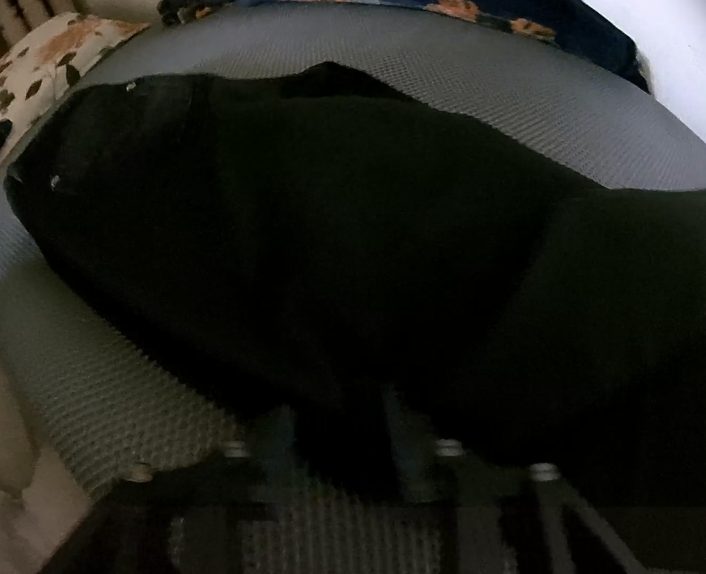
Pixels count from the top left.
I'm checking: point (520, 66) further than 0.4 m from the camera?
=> Nope.
